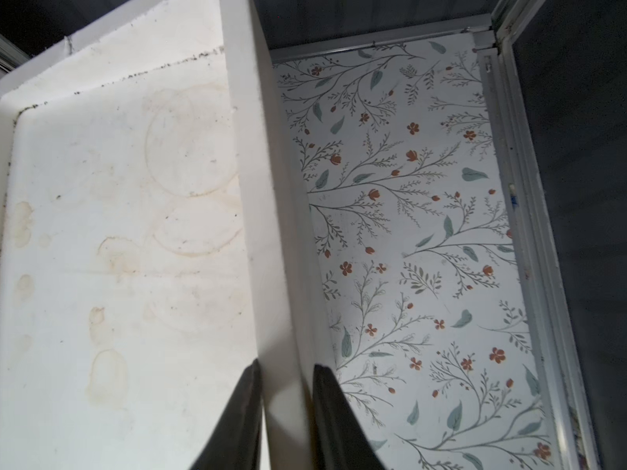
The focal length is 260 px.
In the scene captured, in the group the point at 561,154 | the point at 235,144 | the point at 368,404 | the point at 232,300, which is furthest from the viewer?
the point at 561,154

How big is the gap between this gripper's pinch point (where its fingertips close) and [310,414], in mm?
23

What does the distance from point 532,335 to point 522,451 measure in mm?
121

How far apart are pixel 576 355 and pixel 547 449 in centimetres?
12.4

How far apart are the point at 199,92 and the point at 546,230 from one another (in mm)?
467

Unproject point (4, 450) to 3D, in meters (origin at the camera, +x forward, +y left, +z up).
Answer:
(0.123, 0.158, -0.103)

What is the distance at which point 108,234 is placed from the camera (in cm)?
13.6

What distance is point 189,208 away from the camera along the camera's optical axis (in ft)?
0.436

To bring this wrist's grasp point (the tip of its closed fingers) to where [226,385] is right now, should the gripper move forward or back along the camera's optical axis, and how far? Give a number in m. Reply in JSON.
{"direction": "forward", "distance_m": 0.020}

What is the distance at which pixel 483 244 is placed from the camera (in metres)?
0.361

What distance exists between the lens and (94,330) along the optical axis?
0.422ft

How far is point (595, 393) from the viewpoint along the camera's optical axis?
358 mm

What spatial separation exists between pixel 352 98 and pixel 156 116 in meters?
0.337

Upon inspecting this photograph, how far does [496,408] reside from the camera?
329 millimetres

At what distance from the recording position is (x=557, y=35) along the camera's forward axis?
0.368 metres

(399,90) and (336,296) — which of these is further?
(399,90)

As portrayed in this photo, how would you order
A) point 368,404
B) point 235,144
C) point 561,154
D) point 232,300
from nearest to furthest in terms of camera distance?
point 235,144
point 232,300
point 368,404
point 561,154

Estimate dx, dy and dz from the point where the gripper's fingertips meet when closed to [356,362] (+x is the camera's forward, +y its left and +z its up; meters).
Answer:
(0.254, -0.062, -0.104)

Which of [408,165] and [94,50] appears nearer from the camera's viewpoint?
[94,50]

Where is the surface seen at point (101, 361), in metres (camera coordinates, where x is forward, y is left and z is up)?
(0.126, 0.108, -0.060)

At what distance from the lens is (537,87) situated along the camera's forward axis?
0.405 meters

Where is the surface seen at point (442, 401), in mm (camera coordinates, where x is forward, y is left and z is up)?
(335, -155, -189)

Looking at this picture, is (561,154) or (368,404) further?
(561,154)

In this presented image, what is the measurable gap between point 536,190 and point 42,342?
21.64 inches

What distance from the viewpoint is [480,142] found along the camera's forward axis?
0.385 meters

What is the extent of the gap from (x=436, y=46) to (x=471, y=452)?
516 millimetres

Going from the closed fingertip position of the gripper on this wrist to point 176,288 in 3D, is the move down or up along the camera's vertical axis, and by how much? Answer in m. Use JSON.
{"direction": "up", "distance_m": 0.025}
